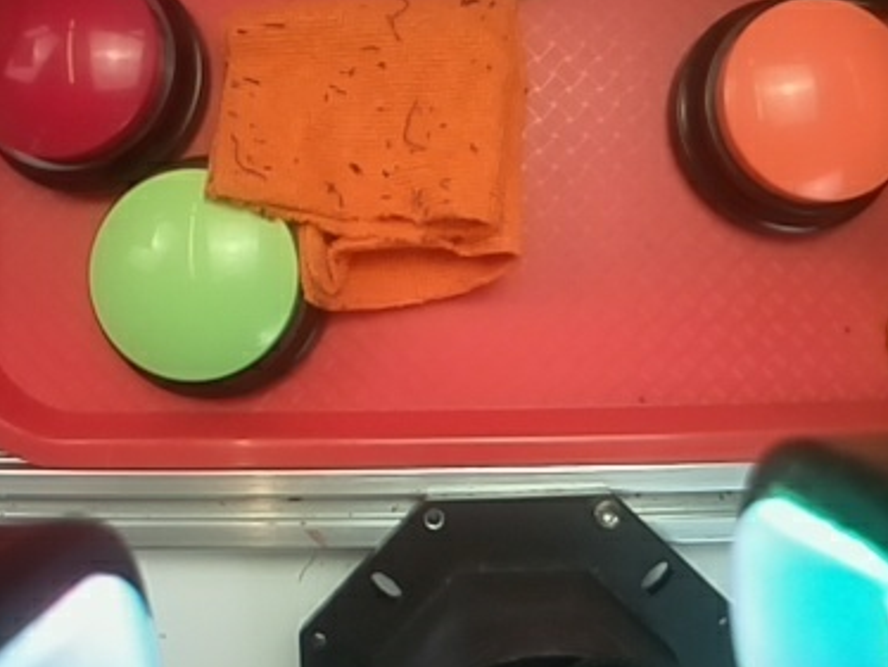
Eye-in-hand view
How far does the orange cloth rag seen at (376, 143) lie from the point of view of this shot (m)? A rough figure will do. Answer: 0.27
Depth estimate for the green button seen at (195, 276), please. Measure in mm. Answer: 253
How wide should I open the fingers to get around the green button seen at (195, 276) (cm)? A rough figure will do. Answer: 8
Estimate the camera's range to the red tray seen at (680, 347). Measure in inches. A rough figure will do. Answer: 11
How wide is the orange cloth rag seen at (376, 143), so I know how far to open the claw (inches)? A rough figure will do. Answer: 4
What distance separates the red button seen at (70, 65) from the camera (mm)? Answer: 256
